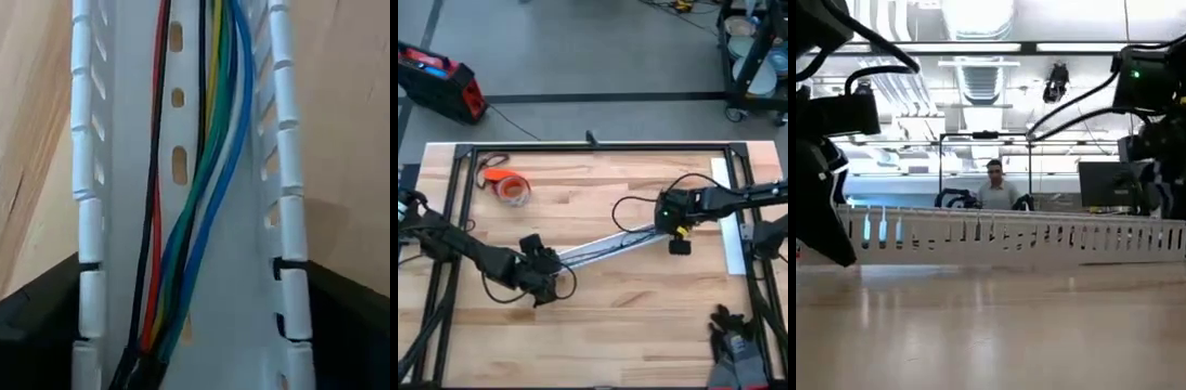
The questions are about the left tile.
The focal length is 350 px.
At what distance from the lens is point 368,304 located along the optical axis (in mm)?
71

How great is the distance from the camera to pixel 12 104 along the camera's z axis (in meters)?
0.156

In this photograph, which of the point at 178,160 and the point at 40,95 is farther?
the point at 40,95

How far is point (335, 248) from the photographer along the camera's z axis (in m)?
0.131

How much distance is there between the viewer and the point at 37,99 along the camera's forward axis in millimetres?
155

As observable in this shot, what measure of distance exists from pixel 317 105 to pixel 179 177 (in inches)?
2.55

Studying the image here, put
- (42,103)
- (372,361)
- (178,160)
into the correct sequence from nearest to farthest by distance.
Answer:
(372,361)
(178,160)
(42,103)

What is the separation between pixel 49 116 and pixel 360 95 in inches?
5.07

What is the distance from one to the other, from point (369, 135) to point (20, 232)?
5.79 inches

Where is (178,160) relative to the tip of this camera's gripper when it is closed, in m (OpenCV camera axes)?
(-0.002, -0.031, 0.007)

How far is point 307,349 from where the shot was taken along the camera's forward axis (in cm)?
8.1

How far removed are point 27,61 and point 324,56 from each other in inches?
5.16

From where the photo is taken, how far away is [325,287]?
79mm

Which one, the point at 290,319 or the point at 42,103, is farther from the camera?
the point at 42,103

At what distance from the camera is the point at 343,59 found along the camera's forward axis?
0.143m

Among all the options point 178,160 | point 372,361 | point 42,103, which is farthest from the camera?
point 42,103

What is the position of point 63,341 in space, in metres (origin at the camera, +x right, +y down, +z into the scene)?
(-0.027, 0.030, 0.067)

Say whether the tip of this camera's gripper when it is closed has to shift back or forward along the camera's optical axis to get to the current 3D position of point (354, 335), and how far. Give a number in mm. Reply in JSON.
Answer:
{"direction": "back", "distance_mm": 42}

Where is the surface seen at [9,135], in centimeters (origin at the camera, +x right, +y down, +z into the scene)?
(-8.7, -2.8, 15.4)

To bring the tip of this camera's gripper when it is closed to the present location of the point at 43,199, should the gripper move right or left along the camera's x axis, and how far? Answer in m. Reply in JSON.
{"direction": "left", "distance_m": 0.062}

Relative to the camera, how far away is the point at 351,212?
13.5 cm

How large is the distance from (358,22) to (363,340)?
4.96 inches

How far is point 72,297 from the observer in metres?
0.071

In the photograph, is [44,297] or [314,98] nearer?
[44,297]

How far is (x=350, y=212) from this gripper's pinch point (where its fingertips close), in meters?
0.066

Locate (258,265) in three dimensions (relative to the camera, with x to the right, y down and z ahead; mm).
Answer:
(19, 22, 109)

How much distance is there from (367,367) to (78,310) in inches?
2.27
